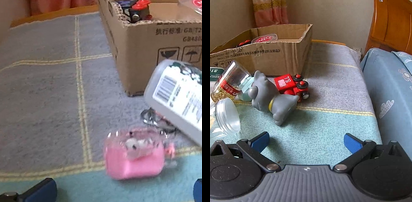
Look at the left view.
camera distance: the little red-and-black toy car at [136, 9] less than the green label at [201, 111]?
No.

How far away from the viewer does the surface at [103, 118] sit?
~19.4 centimetres.

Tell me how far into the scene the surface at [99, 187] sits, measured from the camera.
~14.8 centimetres.

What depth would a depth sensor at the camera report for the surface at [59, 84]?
~23.2 centimetres.

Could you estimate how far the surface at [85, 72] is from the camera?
~24.5 centimetres.

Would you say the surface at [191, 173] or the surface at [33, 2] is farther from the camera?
The surface at [33, 2].

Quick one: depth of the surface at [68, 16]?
~37.1 centimetres.

